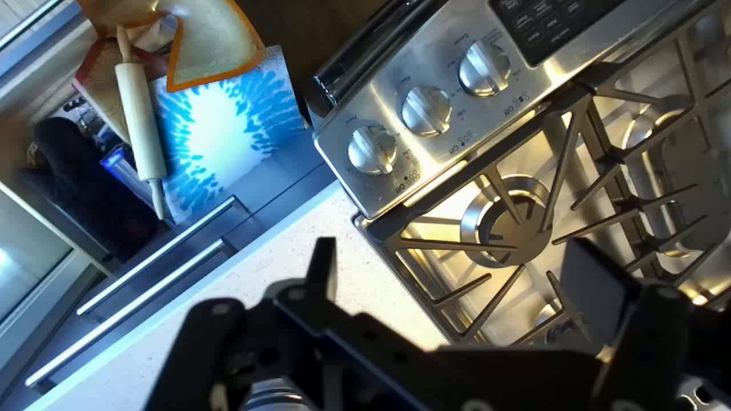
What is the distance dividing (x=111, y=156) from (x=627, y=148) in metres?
1.018

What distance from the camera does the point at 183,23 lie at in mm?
885

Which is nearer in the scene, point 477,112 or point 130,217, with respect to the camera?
point 477,112

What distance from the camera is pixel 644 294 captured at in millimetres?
114

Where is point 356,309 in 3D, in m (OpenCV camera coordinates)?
(-0.015, 0.131, 0.534)

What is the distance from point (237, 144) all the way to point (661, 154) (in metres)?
0.803

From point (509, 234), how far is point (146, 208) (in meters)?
0.879

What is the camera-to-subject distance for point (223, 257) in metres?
0.531

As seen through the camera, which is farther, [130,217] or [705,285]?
[130,217]

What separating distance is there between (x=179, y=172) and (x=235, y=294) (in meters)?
0.606

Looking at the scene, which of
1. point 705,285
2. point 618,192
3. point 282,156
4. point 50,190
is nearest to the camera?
point 618,192

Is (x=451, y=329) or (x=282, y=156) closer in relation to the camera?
(x=451, y=329)

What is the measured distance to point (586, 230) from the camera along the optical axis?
0.547 meters

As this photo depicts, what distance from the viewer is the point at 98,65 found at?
92.7cm

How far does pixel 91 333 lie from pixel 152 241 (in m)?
0.500

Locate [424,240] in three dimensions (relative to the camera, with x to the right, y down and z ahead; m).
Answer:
(0.063, 0.038, 0.472)

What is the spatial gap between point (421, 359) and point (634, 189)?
1.834ft

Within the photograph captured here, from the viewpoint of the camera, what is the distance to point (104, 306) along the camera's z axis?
67.8 cm

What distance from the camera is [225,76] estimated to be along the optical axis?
0.900 meters

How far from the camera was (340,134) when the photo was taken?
0.443m

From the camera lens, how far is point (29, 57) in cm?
82.9

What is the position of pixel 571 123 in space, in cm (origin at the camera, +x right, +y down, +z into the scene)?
(22.9, -9.5, 47.4)

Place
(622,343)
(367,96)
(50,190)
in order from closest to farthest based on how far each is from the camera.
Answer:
1. (622,343)
2. (367,96)
3. (50,190)
